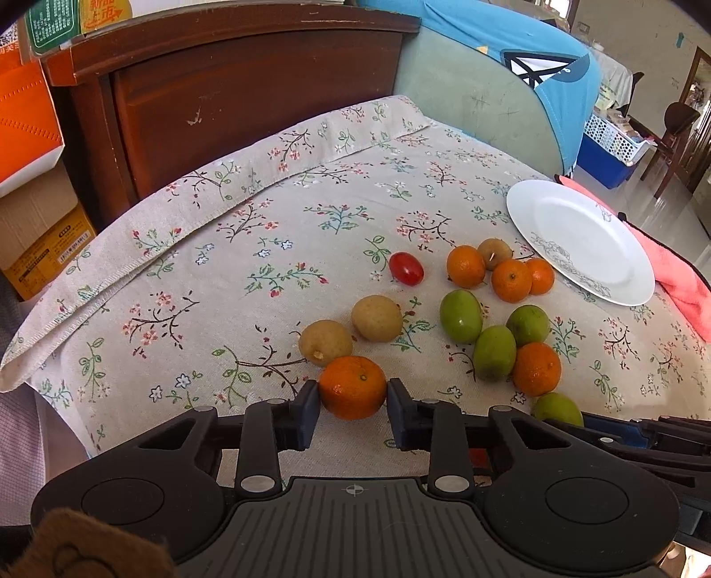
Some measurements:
The z-distance from the camera to the dark wooden cabinet located at [249, 89] is 25.3 centimeters.
Measured across, the red tomato located at [406, 267] comes to 2.8 centimeters.
Between the orange located at [353, 384] and the floral tablecloth located at [266, 249], the more distant from the lens is the floral tablecloth.
The range from the camera to the red tomato located at [406, 267] is 23.2 centimeters.
Taking depth into account, the floral tablecloth located at [266, 249] and the orange located at [353, 384] are 14.8 centimeters apart.
